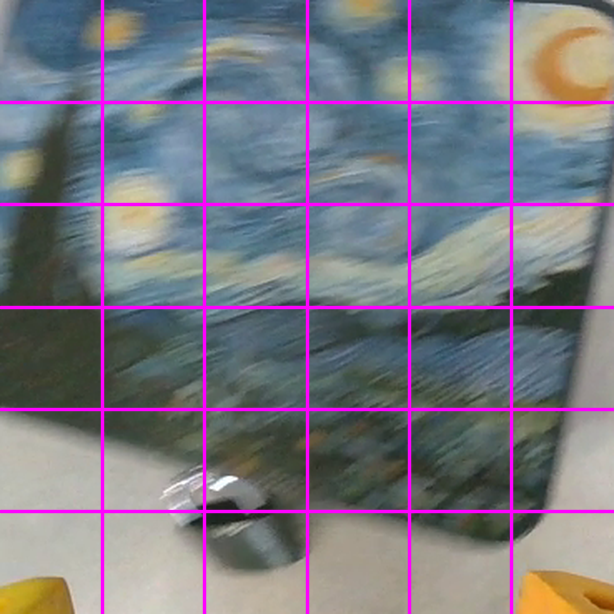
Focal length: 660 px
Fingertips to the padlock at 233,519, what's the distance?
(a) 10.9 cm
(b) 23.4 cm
(a) 10.9 cm
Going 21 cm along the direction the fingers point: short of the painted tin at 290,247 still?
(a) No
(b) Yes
(a) No
